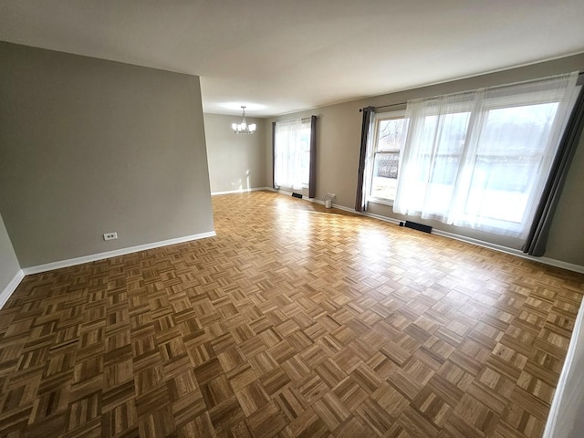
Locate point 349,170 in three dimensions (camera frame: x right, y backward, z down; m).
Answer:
(1.34, -5.21, -1.13)

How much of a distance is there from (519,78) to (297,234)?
142 inches

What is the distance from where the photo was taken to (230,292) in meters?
2.28

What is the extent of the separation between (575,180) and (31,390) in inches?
206

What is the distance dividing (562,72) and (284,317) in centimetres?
412

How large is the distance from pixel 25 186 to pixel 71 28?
5.55 ft

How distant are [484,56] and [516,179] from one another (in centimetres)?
160

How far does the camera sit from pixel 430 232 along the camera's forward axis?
4031 millimetres

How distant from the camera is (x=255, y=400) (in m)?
1.28

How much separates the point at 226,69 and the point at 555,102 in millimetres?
4010

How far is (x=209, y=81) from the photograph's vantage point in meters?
3.48

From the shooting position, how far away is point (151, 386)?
1349 mm

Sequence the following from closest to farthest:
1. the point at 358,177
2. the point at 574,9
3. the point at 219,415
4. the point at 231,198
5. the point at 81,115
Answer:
1. the point at 219,415
2. the point at 574,9
3. the point at 81,115
4. the point at 358,177
5. the point at 231,198

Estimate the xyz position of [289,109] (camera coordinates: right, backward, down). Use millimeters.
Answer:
(-62, -6098, -2954)

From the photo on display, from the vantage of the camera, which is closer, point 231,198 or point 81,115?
point 81,115

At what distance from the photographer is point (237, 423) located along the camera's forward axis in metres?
1.16

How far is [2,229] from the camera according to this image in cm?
232

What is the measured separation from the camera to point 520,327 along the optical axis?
6.08 feet

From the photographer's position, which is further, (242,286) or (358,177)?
(358,177)

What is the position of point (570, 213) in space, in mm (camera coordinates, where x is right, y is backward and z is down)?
(3343, -2699, -71)

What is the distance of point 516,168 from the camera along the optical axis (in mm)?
2959

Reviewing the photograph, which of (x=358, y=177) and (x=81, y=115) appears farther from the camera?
(x=358, y=177)

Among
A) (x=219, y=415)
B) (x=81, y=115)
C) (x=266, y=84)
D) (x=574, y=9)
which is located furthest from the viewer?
(x=266, y=84)
